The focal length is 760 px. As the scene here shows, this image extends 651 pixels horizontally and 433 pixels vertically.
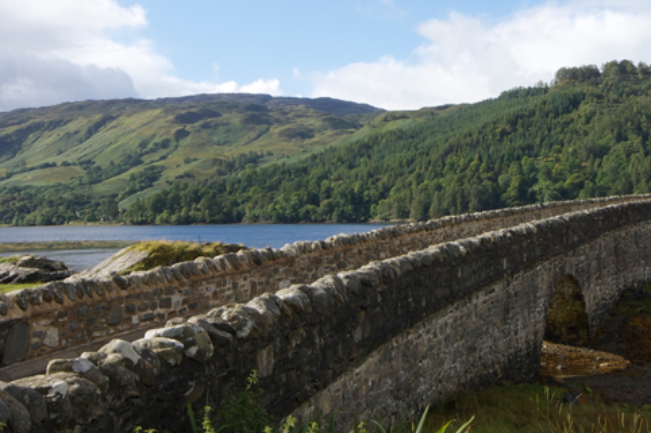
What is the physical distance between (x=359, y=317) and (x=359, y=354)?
0.39 metres

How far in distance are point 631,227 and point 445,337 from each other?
16667mm

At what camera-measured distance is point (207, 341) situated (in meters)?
5.28

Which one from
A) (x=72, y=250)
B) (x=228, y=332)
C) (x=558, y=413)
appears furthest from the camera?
(x=72, y=250)

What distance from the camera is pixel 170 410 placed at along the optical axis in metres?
4.96

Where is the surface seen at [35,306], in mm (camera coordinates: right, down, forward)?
(-3175, 1004, 9253)

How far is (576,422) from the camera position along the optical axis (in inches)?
385

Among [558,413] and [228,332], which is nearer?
[228,332]

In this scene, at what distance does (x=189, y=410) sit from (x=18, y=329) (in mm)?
4530

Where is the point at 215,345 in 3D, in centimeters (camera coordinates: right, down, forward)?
(-71, 89, 548)

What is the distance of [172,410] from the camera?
4.97 m

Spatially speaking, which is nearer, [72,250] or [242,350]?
[242,350]

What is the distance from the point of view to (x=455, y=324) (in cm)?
1138

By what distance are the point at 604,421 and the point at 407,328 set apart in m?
3.21

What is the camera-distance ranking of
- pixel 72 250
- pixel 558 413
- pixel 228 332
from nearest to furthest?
pixel 228 332, pixel 558 413, pixel 72 250

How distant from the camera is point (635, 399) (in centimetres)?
1433

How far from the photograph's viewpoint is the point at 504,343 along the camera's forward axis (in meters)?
13.6

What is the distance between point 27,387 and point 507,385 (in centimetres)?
1074

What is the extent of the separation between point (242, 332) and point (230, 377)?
1.12ft

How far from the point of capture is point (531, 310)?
15.2m

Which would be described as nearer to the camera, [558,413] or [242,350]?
[242,350]

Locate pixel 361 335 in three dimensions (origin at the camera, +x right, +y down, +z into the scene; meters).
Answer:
(0.43, 1.26, 8.18)

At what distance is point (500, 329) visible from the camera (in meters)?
13.4
